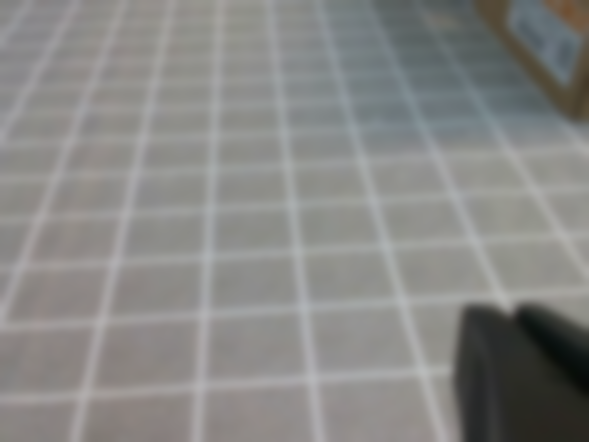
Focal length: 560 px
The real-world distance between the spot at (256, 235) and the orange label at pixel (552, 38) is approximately 10.6 inches.
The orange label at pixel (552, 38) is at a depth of 16.0 inches.
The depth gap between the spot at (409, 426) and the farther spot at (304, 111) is 7.0 inches.
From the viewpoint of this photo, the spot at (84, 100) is 16.6 inches away.
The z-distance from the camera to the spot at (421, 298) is 11.0 inches.
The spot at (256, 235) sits 12.3 inches from the camera.
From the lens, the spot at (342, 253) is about 11.9 inches away.
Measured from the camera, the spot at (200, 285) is 11.3 inches away.
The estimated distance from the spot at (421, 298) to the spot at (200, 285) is 4.4 inches.
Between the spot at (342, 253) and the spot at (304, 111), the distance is 5.8 inches.
